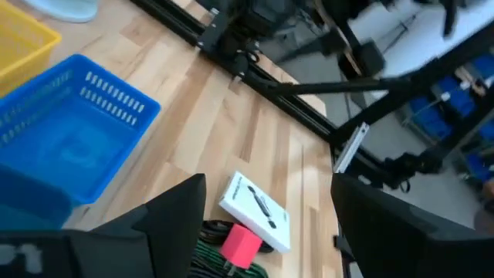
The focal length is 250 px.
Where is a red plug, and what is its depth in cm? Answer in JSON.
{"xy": [242, 243], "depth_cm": 29.2}
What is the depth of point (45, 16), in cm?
35.9
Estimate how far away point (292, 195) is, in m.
0.476
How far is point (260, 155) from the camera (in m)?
0.483
